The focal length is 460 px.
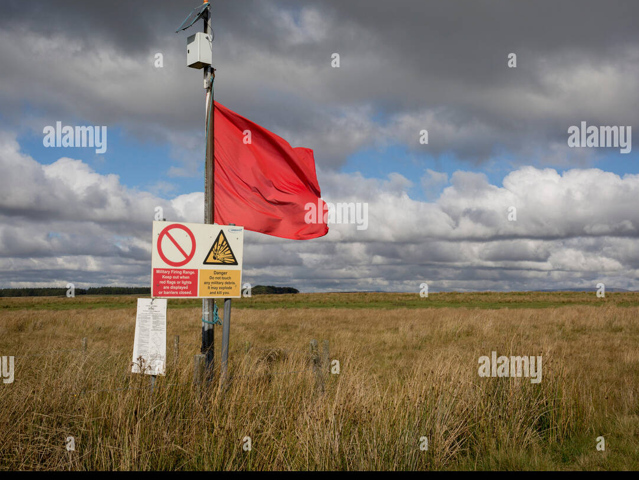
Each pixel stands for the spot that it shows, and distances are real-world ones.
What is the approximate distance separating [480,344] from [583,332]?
8.28 meters

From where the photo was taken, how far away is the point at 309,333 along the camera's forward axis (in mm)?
20482

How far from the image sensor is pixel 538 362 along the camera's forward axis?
7031mm

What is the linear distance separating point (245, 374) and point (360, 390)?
1.47 m

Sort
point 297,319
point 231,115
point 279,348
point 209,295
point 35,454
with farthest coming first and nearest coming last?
point 297,319 → point 279,348 → point 231,115 → point 209,295 → point 35,454

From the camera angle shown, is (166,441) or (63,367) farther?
(63,367)

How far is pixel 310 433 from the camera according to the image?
186 inches

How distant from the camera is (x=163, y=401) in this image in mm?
5275

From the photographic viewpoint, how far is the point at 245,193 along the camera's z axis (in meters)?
8.25

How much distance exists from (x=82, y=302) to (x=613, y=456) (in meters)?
62.6

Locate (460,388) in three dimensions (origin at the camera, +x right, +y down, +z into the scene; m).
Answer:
(1.87, 1.97, 6.08)

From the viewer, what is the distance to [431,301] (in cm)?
5685

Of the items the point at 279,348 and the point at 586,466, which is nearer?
the point at 586,466

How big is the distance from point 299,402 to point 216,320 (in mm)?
1725

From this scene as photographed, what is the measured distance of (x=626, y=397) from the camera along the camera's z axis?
780 cm

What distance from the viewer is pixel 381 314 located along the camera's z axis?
3138cm

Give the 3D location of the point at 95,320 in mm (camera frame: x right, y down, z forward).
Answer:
(-11753, 4230, 24866)

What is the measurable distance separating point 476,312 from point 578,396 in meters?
20.7

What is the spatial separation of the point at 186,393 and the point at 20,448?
5.66ft

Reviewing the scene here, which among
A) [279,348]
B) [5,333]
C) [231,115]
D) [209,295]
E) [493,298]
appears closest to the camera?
[209,295]

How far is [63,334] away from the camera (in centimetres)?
2008

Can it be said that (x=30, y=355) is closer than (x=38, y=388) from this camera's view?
No

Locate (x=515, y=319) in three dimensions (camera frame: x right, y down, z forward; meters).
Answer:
(10.03, 4.08, 23.40)
